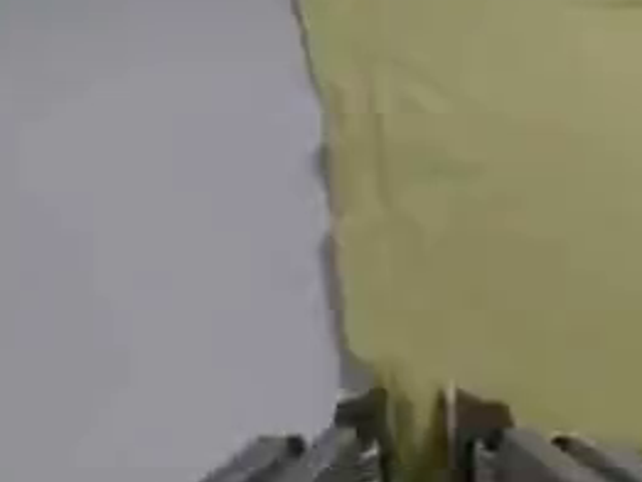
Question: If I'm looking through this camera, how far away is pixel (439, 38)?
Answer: ~46.6 centimetres

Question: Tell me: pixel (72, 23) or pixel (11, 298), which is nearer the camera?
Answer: pixel (11, 298)

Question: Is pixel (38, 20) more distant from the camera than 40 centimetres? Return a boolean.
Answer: true

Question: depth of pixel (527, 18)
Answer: ~50.0 centimetres

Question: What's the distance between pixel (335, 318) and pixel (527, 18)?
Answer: ~31.6 centimetres

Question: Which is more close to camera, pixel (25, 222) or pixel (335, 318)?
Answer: pixel (335, 318)

